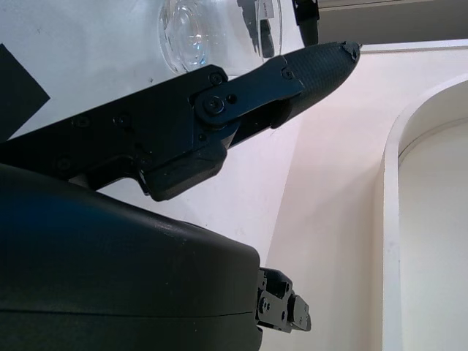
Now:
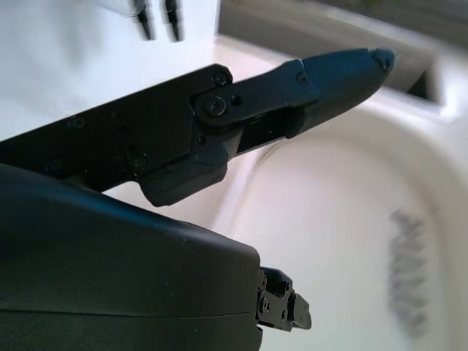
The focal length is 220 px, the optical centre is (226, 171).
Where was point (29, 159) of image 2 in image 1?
on the gripper
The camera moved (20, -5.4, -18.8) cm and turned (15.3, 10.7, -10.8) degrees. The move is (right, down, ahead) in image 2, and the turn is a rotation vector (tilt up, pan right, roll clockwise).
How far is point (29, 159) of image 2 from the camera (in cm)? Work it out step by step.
Same point in image 1: it moves with the camera, so can't triangulate
Depth by eye ≈ 5.8 cm
